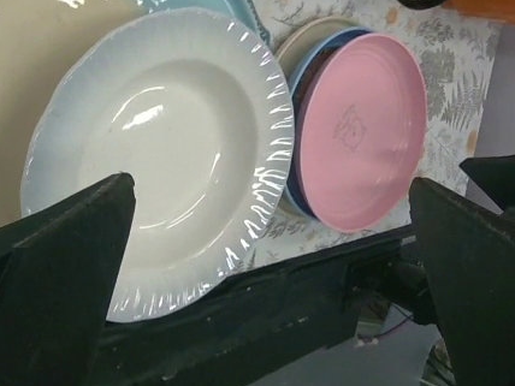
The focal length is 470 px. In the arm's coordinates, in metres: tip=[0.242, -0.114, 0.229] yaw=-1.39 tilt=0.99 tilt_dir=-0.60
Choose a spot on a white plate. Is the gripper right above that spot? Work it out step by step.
White plate: at (178, 104)
Going straight down, the gripper lands at: (93, 123)
Error right in the picture ≈ 0.070 m
Error up in the picture ≈ -0.004 m
Picture right, in the arm's axes = (cos(yaw), sin(yaw)) = (cos(-1.39), sin(-1.39)) = (0.180, -0.984)
Picture up, in the arm's axes = (-sin(yaw), cos(yaw)) = (0.984, 0.180)
Move = error right × picture right + error up × picture up = 0.070 × (0.180, -0.984) + (-0.004) × (0.984, 0.180) = (0.009, -0.070) m
New position = tip + move = (0.242, -0.114) + (0.009, -0.070) = (0.251, -0.184) m
Length of the move = √(0.009² + (-0.070)²) = 0.071 m
Lined up (within 0.02 m)? 0.071 ≥ 0.02, so no
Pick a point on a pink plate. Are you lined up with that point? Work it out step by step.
Pink plate: at (362, 111)
Going straight down, the gripper lands at: (93, 123)
Error right in the picture ≈ 0.309 m
Error up in the picture ≈ -0.046 m, after correcting for the viewing angle (in raw pixels, the point is above the landing spot)
Picture right, in the arm's axes = (cos(yaw), sin(yaw)) = (cos(-1.39), sin(-1.39)) = (0.180, -0.984)
Picture up, in the arm's axes = (-sin(yaw), cos(yaw)) = (0.984, 0.180)
Move = error right × picture right + error up × picture up = 0.309 × (0.180, -0.984) + (-0.046) × (0.984, 0.180) = (0.010, -0.312) m
New position = tip + move = (0.242, -0.114) + (0.010, -0.312) = (0.252, -0.426) m
Length of the move = √(0.010² + (-0.312)²) = 0.312 m
Lined up (within 0.02 m)? 0.312 ≥ 0.02, so no
